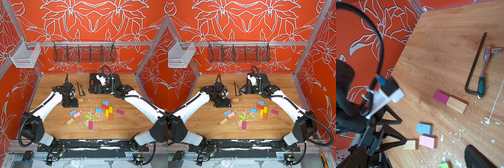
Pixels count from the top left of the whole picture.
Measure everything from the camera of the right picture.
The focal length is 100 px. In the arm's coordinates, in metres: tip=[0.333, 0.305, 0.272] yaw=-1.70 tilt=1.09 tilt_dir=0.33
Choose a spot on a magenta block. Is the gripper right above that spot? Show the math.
Magenta block: pixel (441, 97)
Where the gripper would land: (480, 149)
Error right in the picture ≈ -0.086 m
Error up in the picture ≈ 0.153 m
Picture right, in the arm's axes = (cos(yaw), sin(yaw)) = (cos(-1.70), sin(-1.70)) = (-0.129, -0.992)
Picture up, in the arm's axes = (-sin(yaw), cos(yaw)) = (0.992, -0.129)
Move = error right × picture right + error up × picture up = -0.086 × (-0.129, -0.992) + 0.153 × (0.992, -0.129) = (0.163, 0.066) m
Goal = tip + move = (0.333, 0.305) + (0.163, 0.066) = (0.496, 0.371) m
Length of the move = √(0.163² + 0.066²) = 0.176 m
Lined up (within 0.02 m)? 0.176 ≥ 0.02, so no
